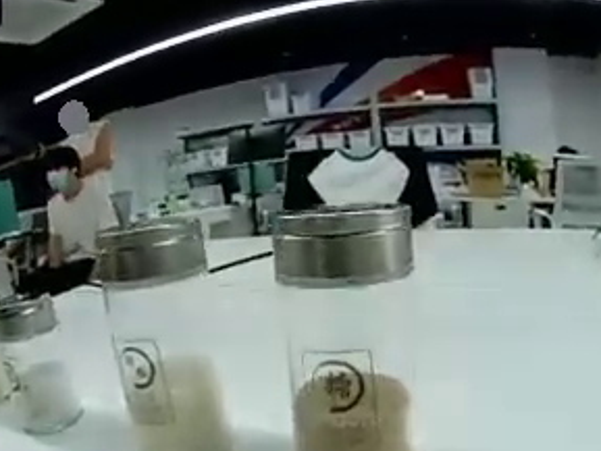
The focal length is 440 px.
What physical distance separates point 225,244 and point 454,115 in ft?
13.705

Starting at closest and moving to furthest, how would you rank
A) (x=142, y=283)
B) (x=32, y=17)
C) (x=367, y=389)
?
(x=367, y=389) → (x=142, y=283) → (x=32, y=17)

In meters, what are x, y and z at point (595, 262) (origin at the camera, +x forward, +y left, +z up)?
(0.588, -0.471, -0.036)

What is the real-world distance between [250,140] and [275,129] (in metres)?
0.249

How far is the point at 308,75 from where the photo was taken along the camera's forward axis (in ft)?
16.756

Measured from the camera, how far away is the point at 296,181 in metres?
1.387

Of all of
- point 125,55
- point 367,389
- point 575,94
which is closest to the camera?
point 367,389

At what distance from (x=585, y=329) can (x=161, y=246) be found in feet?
1.145

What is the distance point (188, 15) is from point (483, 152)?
10.827 feet

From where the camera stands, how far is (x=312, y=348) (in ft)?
0.497

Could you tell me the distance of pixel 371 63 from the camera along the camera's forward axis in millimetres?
4909

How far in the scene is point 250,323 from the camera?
433 millimetres

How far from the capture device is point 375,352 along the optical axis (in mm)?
148

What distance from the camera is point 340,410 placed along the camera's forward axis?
15.0 cm

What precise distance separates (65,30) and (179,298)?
3.907m

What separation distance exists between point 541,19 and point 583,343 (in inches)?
199.60

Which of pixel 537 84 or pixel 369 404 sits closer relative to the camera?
pixel 369 404

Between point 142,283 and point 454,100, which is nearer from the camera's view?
point 142,283

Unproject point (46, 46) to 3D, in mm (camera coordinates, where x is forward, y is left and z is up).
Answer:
(3257, 2217, 1732)

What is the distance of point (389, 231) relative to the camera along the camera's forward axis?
0.146 meters

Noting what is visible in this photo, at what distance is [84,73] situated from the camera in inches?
152.69

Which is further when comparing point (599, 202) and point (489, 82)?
point (489, 82)

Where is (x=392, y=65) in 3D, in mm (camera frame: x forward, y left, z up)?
(4850, -1046, 1912)
